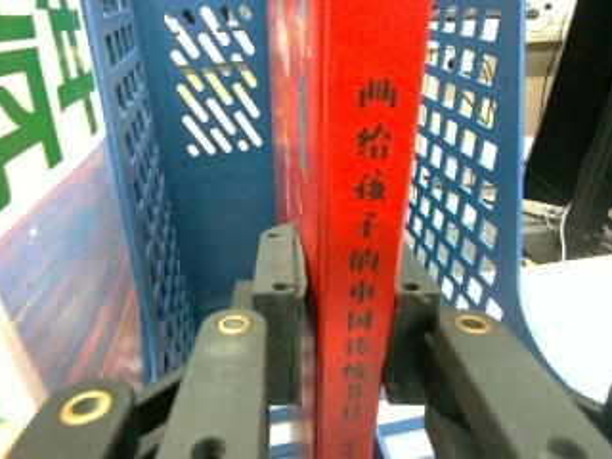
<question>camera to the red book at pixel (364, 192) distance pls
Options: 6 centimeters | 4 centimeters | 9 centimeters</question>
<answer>6 centimeters</answer>
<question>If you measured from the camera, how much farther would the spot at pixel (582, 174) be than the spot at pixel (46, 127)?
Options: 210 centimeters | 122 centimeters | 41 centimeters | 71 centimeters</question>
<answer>122 centimeters</answer>
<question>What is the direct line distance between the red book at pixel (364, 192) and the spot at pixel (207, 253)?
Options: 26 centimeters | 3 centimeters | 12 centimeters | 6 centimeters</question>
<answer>26 centimeters</answer>
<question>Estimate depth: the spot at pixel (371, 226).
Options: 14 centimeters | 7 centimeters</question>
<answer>7 centimeters</answer>
